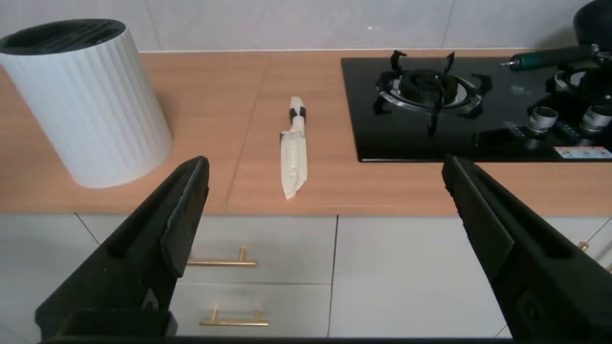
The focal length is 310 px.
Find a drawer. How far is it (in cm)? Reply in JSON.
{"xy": [292, 305], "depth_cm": 70.9}
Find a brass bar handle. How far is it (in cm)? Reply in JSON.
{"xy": [215, 321], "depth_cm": 70.1}
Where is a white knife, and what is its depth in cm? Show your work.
Pixel: (294, 165)
Endpoints: (280, 147), (305, 147)
Span in pixels = 305 − 280 = 25 px
Physical span ≈ 4.0 cm
Distance from the camera = focal length × physical span / span in pixels = 310 × 4.0 / 25 = 49.6 cm
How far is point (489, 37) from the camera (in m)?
0.83
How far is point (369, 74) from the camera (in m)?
0.70
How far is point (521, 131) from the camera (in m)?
0.55
